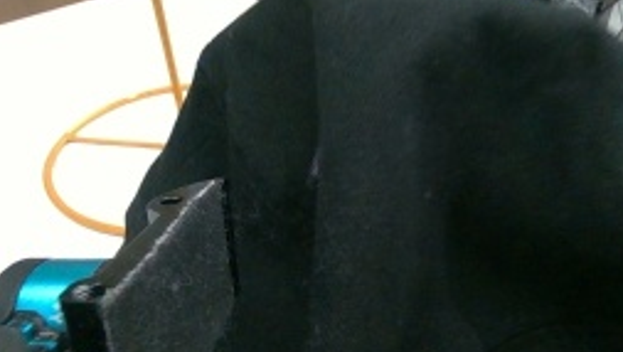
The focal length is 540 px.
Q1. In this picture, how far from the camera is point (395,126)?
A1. 0.101 meters

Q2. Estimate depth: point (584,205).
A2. 0.107 meters

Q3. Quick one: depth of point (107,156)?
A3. 0.350 meters

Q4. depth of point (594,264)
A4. 0.106 meters

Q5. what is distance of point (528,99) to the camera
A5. 0.106 meters

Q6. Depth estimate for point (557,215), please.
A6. 0.109 meters

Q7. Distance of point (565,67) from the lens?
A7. 0.103 meters

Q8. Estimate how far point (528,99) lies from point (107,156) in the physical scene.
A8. 0.296 meters

